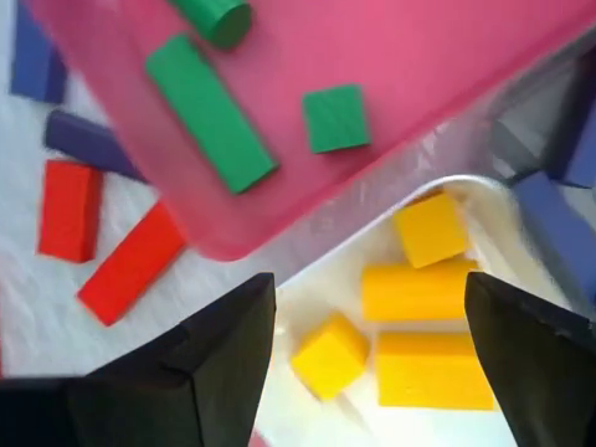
Q: Rotate this image 180 degrees: would the red block at (73,180) then appear higher than the green block at (180,72)?
A: yes
Q: Suppose the image is rotated 180 degrees. Which of the green block at (180,72) or the red block at (73,180) would end up nearer the bottom edge?
A: the green block
Q: If you counted objects on each side of the photo's vertical midline, which side's count, right or left, would leave out the red block at (73,180)?
A: right
Q: To drag a cursor across this photo from the green block at (180,72) to the red block at (73,180), which way would you move the mouse, right or left?
A: left
